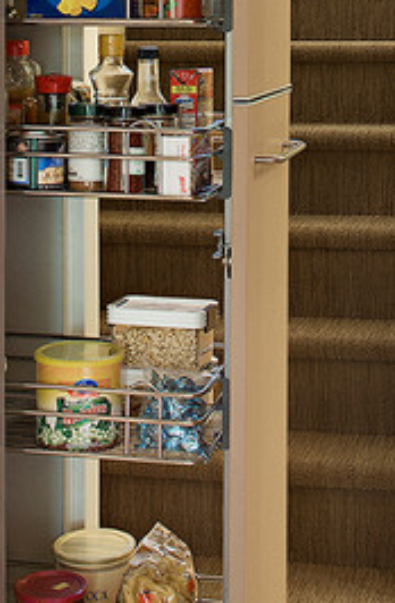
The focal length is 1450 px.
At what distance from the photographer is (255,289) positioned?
1.65 meters

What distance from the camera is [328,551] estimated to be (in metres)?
3.33

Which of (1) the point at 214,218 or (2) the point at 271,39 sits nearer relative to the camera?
(2) the point at 271,39

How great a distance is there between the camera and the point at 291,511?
3.33 m

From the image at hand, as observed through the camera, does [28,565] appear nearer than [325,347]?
Yes

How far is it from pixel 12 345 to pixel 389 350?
5.55ft

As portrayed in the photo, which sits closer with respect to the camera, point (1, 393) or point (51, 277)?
point (1, 393)

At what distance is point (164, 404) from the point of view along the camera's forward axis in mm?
1584

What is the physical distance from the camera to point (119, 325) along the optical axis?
1.66 meters

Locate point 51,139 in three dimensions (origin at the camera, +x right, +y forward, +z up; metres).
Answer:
(-0.16, 1.58, 0.18)

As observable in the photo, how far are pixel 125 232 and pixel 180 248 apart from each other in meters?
0.14

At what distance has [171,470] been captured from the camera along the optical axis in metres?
3.28

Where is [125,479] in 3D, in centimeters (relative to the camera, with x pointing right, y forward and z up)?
(-16, 335, -41)

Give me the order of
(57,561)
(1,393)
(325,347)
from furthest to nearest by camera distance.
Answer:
(325,347), (57,561), (1,393)

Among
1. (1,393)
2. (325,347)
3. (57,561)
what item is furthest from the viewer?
(325,347)

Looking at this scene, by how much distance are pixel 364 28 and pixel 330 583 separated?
5.05 feet

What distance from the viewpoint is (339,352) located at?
134 inches

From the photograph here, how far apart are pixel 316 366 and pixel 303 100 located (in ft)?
2.57

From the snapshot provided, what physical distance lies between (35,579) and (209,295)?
71.8 inches

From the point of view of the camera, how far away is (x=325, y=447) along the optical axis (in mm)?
3368

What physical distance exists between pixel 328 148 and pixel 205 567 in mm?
1118

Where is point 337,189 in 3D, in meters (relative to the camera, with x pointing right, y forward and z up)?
(0.36, 3.69, 0.29)

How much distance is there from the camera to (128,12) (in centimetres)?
155
